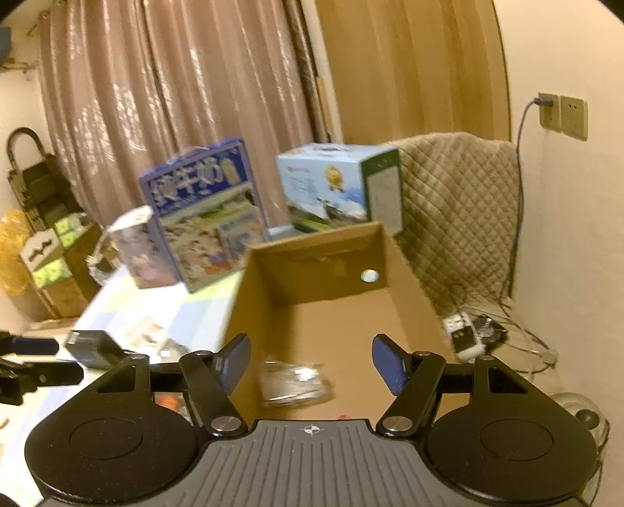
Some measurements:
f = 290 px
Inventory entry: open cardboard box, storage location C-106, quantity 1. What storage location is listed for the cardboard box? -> The cardboard box's storage location is listed as C-106.
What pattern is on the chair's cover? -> The chair's cover has a quilted diamond pattern.
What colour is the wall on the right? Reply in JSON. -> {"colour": "cream"}
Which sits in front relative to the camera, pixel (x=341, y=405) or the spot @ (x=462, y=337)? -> pixel (x=341, y=405)
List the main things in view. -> Open cardboard box, printed boxes, clear plastic packet, chair, curtain, cables, wall sockets, black gripper
